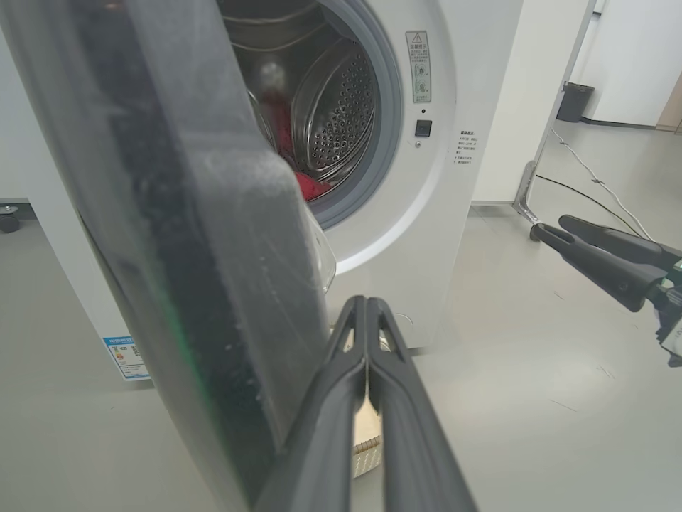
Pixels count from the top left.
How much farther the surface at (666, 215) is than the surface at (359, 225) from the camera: 83 cm.
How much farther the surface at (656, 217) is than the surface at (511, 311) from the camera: 52 cm.
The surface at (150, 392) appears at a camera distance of 59 cm.
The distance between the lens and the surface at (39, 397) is 58 cm.
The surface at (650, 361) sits 68 cm from the camera.
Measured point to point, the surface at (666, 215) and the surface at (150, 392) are 188 cm apart.
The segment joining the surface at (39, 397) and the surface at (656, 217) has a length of 197 cm.
